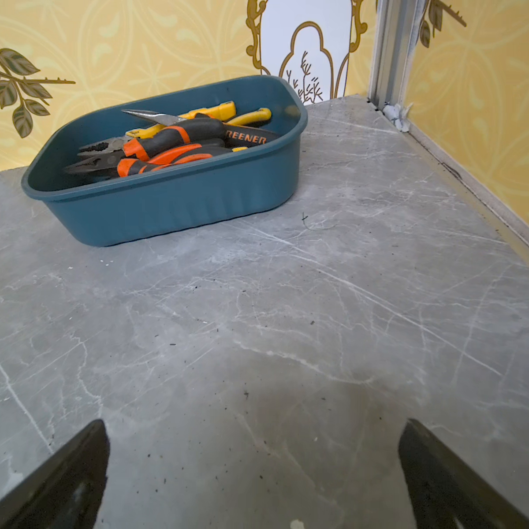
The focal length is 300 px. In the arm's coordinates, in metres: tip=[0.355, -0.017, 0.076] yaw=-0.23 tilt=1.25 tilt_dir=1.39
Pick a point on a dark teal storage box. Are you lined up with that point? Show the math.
Dark teal storage box: pixel (236, 184)
Spot straight below the gripper: (268, 486)
Gap right in the image ≈ -0.013 m
Gap up in the image ≈ 0.187 m
Image right, in the arm's axes = (cos(yaw), sin(yaw)) = (cos(-0.23), sin(-0.23)) = (0.974, -0.228)
Image up, in the arm's axes = (-sin(yaw), cos(yaw)) = (0.228, 0.974)
Move = gap right × image right + gap up × image up = -0.013 × (0.974, -0.228) + 0.187 × (0.228, 0.974) = (0.030, 0.185) m
Goal = tip + move = (0.355, -0.017) + (0.030, 0.185) = (0.385, 0.168) m
Length of the move = √(0.030² + 0.185²) = 0.187 m
Lined up (within 0.02 m)? 0.187 ≥ 0.02, so no
